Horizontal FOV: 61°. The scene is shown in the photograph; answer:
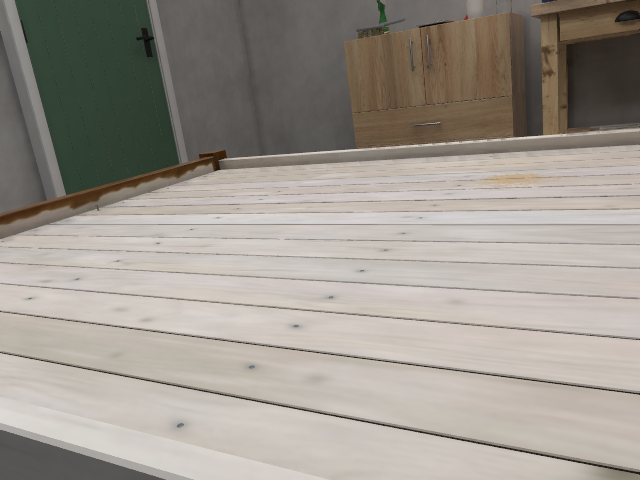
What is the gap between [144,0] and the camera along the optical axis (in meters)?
2.946

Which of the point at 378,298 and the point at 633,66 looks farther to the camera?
the point at 633,66

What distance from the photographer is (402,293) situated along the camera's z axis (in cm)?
42.3

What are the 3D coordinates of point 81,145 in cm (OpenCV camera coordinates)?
(-114.0, -45.2, 261.4)

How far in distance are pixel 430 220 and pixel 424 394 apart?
352 mm

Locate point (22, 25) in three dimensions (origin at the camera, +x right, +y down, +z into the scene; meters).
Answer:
(-1.272, -0.917, 2.339)

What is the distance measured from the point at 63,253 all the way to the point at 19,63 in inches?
80.49

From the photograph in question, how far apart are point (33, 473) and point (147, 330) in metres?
0.161

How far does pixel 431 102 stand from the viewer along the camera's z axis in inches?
116.97

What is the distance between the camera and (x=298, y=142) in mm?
3946

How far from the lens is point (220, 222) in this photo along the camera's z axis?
0.752 metres

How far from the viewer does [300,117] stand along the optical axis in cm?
387.8

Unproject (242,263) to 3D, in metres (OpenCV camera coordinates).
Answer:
(-0.079, 0.024, 0.555)

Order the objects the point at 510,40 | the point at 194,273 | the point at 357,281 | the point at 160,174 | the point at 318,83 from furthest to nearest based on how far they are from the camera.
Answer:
the point at 318,83, the point at 510,40, the point at 160,174, the point at 194,273, the point at 357,281

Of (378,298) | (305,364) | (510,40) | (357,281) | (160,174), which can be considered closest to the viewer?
(305,364)

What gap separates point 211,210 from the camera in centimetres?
84.2

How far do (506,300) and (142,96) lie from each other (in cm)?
289.6

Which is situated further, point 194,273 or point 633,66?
point 633,66

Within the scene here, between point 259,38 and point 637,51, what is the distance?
2343 mm

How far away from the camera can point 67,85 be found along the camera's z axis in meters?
2.543

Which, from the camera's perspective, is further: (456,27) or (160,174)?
(456,27)

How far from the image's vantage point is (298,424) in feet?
0.907

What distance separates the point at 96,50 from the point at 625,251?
9.097 ft
